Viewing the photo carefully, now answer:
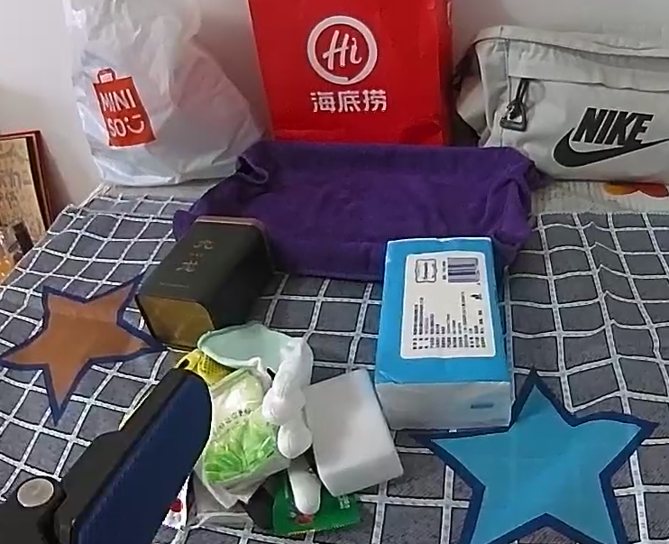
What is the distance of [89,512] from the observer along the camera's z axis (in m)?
0.073

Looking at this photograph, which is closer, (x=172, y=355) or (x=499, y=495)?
(x=499, y=495)

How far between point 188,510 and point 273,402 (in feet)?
0.379

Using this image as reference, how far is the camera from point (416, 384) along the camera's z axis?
35.2 centimetres

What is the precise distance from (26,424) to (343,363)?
0.965 ft

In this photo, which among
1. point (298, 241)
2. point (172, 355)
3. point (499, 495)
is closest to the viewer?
point (499, 495)

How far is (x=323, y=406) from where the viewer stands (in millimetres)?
374

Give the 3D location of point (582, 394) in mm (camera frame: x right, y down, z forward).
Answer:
(179, 95, 376)

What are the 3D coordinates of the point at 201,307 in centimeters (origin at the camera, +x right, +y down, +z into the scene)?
(-10.8, 2.9, 44.1)

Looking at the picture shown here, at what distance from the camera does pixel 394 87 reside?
0.625 m

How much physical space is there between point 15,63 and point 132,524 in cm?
106.8

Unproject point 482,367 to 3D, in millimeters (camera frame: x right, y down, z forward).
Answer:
(95, 63, 350)

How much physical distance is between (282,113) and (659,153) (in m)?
0.470

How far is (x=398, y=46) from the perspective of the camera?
59.3 centimetres

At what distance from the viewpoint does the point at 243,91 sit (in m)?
0.795

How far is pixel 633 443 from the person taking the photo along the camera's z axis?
328 millimetres

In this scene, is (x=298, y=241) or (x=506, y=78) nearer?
(x=298, y=241)

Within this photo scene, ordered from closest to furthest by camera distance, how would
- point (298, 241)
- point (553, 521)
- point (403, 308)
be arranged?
point (553, 521), point (403, 308), point (298, 241)

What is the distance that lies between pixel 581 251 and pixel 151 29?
53.2 cm

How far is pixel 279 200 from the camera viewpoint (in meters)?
0.652

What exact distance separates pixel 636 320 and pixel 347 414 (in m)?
0.252

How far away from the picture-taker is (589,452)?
332 mm

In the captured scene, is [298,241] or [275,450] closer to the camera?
[275,450]
